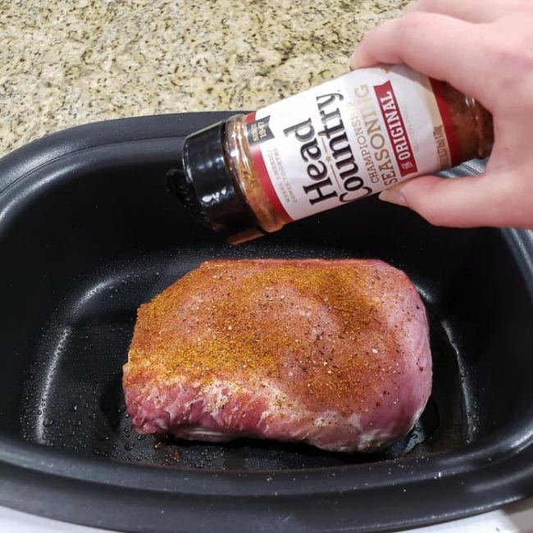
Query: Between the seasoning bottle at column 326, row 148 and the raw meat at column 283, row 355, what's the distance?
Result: 14.3 centimetres
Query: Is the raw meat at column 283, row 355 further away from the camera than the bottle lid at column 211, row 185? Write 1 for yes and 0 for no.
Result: 1
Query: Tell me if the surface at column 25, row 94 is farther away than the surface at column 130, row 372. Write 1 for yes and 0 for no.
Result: 1
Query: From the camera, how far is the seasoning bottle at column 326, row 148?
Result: 32.8 centimetres
